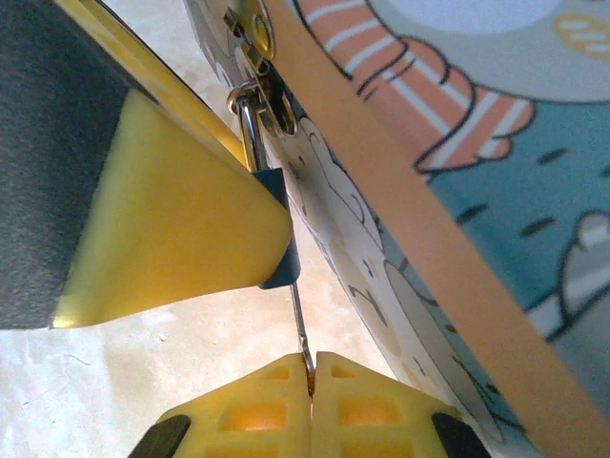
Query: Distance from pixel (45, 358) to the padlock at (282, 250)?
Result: Approximately 0.14 m.
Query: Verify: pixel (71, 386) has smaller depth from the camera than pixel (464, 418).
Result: No.
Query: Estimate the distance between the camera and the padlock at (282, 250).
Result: Approximately 0.08 m.
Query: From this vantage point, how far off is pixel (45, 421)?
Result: Approximately 0.15 m.
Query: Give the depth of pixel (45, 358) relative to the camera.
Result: Approximately 0.16 m.
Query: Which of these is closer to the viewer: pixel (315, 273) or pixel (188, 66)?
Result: Pixel (315, 273).
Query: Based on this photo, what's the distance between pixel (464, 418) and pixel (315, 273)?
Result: Approximately 0.08 m.
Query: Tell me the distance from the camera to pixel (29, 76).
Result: Approximately 0.04 m.
